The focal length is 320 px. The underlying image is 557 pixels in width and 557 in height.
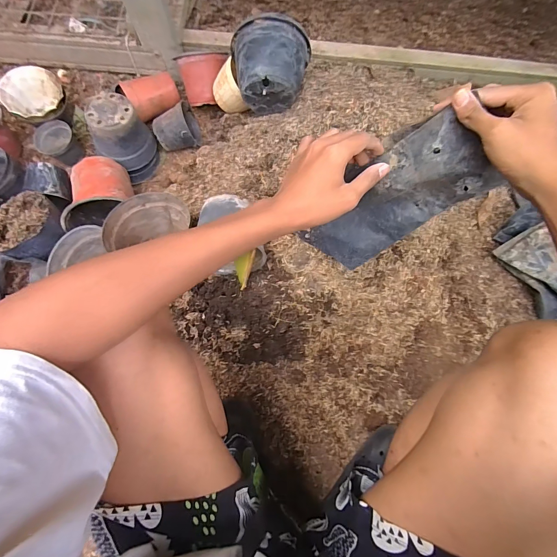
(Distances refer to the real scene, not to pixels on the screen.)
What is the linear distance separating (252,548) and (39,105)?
0.888 m

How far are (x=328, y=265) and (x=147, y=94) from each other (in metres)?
0.517

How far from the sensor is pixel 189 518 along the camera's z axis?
0.291m

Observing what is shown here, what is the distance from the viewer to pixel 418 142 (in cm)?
33.1

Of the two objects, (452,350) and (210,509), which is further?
(452,350)

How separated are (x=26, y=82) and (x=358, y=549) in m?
0.943

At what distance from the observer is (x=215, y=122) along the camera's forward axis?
2.388 ft

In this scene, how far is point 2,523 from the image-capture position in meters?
0.156

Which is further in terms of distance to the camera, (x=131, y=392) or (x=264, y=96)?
(x=264, y=96)

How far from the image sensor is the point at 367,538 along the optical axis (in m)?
0.318

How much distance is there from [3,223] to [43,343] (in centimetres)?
49.3

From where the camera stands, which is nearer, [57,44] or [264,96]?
[264,96]

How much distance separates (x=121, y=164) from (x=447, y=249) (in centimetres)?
65.1

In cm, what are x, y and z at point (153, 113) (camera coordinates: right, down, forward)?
(-27.0, -35.5, 67.7)

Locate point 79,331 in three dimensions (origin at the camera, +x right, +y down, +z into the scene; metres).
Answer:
(-0.140, 0.037, 0.222)

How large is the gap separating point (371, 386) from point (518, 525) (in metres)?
0.324

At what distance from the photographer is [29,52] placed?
2.210ft

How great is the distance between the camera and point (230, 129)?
650mm

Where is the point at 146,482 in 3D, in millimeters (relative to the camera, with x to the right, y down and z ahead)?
(-114, 176, 274)

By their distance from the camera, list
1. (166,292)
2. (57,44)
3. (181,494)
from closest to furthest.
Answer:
(166,292) → (181,494) → (57,44)

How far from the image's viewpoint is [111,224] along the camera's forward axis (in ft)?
1.751

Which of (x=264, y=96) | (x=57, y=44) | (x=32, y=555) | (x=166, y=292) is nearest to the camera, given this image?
(x=32, y=555)

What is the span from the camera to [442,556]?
0.906 ft
